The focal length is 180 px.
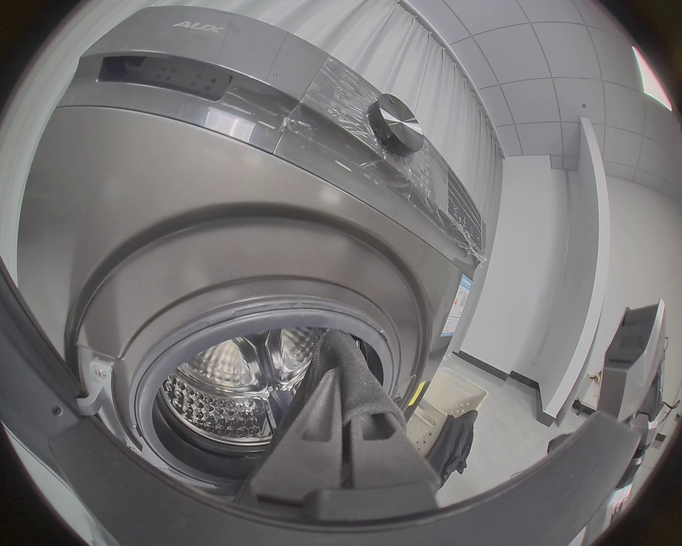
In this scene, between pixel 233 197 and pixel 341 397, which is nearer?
pixel 341 397

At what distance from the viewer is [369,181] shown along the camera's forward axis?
13.9cm

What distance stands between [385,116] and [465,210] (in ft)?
0.638

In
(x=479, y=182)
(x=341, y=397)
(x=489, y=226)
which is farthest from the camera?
(x=489, y=226)

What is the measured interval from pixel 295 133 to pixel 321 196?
4.7 cm

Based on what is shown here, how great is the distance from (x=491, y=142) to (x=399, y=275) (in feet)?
8.969

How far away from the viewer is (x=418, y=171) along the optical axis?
0.162m

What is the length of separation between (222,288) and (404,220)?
166mm

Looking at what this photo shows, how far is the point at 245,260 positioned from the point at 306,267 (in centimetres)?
4.6

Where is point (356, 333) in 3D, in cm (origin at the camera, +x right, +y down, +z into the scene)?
(1.5, 6.2, 17.7)

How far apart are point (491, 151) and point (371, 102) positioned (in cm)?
258.1

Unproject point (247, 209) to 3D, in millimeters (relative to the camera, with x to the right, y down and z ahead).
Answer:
(-60, -39, 106)

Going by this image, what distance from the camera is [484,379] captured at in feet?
4.996

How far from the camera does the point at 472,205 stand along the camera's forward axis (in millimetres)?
258

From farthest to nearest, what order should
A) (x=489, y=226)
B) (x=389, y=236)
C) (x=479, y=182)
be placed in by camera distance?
1. (x=489, y=226)
2. (x=479, y=182)
3. (x=389, y=236)

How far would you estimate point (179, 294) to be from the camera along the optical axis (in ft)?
0.326

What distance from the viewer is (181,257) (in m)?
0.096

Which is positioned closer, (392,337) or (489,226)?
(392,337)

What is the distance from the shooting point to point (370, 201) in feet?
0.474

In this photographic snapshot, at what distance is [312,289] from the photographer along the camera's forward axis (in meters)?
0.151

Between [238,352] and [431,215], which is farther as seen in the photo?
[238,352]

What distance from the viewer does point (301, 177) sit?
0.374 feet

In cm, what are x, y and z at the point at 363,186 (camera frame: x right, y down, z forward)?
(1.8, -6.8, 13.8)
